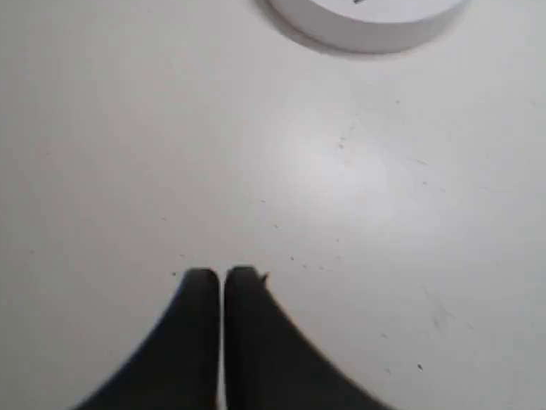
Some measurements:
[request] What is the distance between the camera and the surface at (x=168, y=172)?
a. 36 centimetres b. 55 centimetres
[reply] a
[request] What's the camera depth reading for the surface at (x=211, y=193)?
a. 23 centimetres b. 14 centimetres c. 9 centimetres d. 36 centimetres
[reply] d
[request] Please report the distance between the lens and the surface at (x=216, y=157).
a. 37 centimetres b. 76 centimetres
[reply] a
[request] Find the distance between the surface at (x=422, y=185) and the camera.
a. 21 centimetres b. 11 centimetres c. 69 centimetres d. 38 centimetres
[reply] d
[request] distance the surface at (x=113, y=112) and the surface at (x=422, y=185)
a. 19 centimetres b. 42 centimetres c. 28 centimetres
[reply] a
[request] Where along the depth axis is the surface at (x=113, y=112), counting from the camera?
a. 37 centimetres b. 23 centimetres
[reply] a
